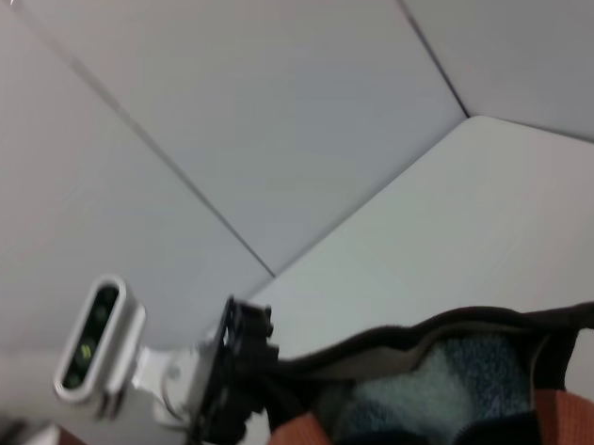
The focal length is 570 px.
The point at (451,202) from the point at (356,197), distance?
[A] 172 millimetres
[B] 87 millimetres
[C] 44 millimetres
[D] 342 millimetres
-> A
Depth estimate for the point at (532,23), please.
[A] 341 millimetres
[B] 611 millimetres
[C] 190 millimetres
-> B
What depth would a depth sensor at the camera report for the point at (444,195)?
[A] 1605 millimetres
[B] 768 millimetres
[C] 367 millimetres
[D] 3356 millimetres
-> B
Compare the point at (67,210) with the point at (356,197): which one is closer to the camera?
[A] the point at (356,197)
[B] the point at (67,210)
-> B
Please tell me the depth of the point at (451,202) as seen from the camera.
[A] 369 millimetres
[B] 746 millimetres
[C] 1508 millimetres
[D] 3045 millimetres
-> B
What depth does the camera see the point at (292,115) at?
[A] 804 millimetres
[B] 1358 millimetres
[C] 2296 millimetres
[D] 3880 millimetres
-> A
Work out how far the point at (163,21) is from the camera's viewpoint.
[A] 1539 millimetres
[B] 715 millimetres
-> B
